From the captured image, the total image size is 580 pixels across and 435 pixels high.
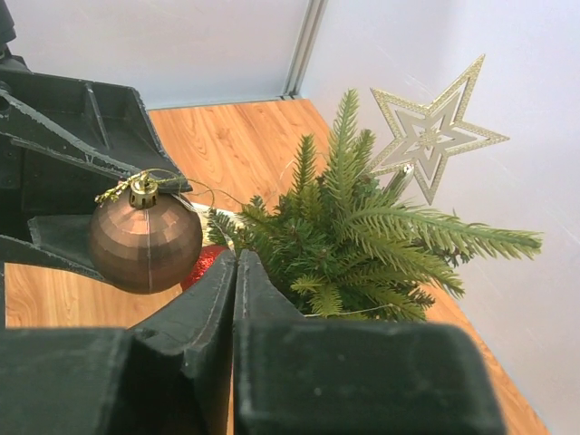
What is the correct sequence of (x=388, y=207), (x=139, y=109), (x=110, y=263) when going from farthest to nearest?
(x=388, y=207) > (x=139, y=109) > (x=110, y=263)

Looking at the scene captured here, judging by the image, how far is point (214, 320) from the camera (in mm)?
82

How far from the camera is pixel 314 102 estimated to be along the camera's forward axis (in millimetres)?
1012

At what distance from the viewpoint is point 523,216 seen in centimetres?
59.8

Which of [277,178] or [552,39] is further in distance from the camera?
[277,178]

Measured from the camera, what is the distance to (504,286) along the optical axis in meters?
0.641

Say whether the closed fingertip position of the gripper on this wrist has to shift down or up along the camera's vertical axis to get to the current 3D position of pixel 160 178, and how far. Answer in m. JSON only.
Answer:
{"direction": "up", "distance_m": 0.032}

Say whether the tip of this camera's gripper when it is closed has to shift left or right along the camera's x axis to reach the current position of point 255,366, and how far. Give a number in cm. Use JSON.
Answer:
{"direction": "right", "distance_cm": 1.8}

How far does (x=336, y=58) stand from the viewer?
0.902 meters

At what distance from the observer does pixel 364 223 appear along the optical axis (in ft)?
0.777

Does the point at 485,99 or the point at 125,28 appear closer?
the point at 485,99

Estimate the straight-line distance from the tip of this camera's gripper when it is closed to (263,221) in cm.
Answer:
17.4

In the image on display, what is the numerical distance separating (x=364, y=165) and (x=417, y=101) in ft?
1.779

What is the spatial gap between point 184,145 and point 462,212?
0.544 m

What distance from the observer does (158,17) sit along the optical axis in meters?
0.772

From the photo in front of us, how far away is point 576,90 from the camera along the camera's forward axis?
0.513 metres

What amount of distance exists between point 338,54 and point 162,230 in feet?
2.787

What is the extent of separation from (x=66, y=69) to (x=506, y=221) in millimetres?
866

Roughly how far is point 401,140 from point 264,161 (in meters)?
0.616

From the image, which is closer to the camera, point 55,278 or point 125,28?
point 55,278

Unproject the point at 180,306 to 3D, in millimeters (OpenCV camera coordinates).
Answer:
(-26, 21, 90)

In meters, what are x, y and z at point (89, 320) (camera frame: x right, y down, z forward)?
(-0.287, 0.147, 0.529)

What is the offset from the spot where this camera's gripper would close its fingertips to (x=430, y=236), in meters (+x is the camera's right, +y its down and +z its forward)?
(0.090, -0.008, 0.050)

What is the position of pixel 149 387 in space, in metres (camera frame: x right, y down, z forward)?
(-0.017, 0.020, 0.044)

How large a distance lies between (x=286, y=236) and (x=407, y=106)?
0.120m

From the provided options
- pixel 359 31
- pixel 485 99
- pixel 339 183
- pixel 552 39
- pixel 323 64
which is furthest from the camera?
pixel 323 64

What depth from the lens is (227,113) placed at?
907 mm
